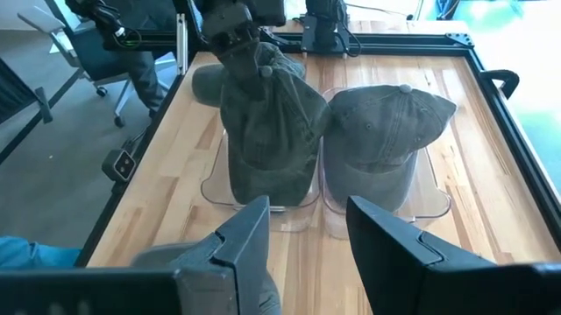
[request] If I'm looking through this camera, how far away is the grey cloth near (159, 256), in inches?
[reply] 15.8 inches
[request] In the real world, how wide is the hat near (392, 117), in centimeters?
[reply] 14.8 centimeters
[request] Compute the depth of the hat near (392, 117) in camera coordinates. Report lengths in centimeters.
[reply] 38.2 centimeters
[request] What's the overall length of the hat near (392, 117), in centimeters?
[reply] 21.6 centimeters
